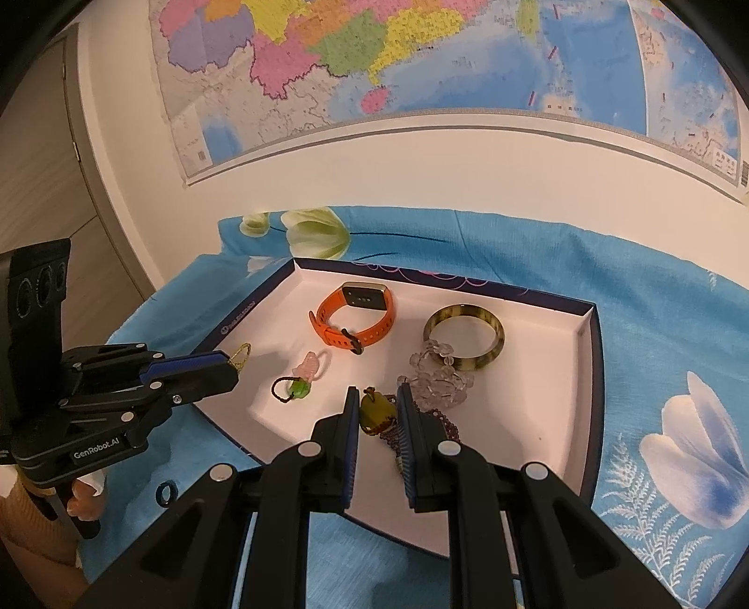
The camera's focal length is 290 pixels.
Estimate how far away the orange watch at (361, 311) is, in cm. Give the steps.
True size ~ 6.7 cm
Edges: (324, 342), (389, 289)
Size in pixels = sqrt((389 - 324)**2 + (342 - 289)**2) = 84 px
Depth = focal length * true size / size in pixels = 290 * 6.7 / 84 = 23.1 cm
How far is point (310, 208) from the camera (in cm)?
38.5
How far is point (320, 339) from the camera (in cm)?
24.0
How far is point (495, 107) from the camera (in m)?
0.191
